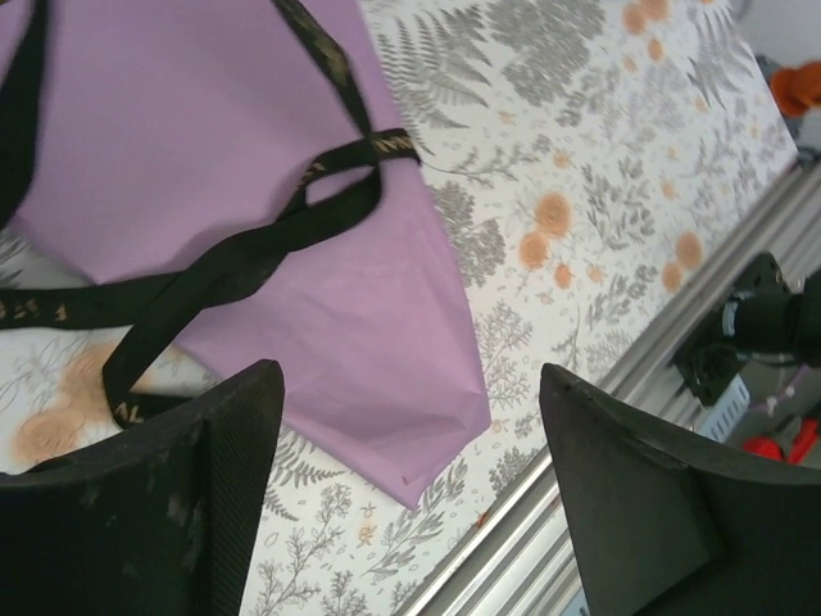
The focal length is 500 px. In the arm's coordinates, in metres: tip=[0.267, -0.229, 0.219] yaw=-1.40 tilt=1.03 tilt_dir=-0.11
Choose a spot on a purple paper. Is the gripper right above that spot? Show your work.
Purple paper: pixel (189, 109)
Going straight down, the gripper lands at: (299, 367)
Offset right in the image ≈ -0.067 m
Offset up in the image ≈ 0.148 m
Image right, in the arm's axes = (cos(yaw), sin(yaw)) = (cos(-1.40), sin(-1.40)) = (0.170, -0.985)
Image up, in the arm's axes = (-sin(yaw), cos(yaw)) = (0.985, 0.170)
Move = offset right × image right + offset up × image up = -0.067 × (0.170, -0.985) + 0.148 × (0.985, 0.170) = (0.134, 0.091) m
Target = tip + move = (0.267, -0.229) + (0.134, 0.091) = (0.401, -0.138) m
Distance to move = √(0.134² + 0.091²) = 0.162 m
Lined up (within 0.02 m)? 0.162 ≥ 0.02, so no
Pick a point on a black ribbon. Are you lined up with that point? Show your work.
Black ribbon: pixel (163, 302)
Going straight down, the gripper lands at: (299, 367)
Offset right in the image ≈ -0.074 m
Offset up in the image ≈ 0.035 m
Image right, in the arm's axes = (cos(yaw), sin(yaw)) = (cos(-1.40), sin(-1.40)) = (0.170, -0.985)
Image up, in the arm's axes = (-sin(yaw), cos(yaw)) = (0.985, 0.170)
Move = offset right × image right + offset up × image up = -0.074 × (0.170, -0.985) + 0.035 × (0.985, 0.170) = (0.022, 0.079) m
Target = tip + move = (0.267, -0.229) + (0.022, 0.079) = (0.289, -0.150) m
Distance to move = √(0.022² + 0.079²) = 0.082 m
Lined up (within 0.02 m)? 0.082 ≥ 0.02, so no
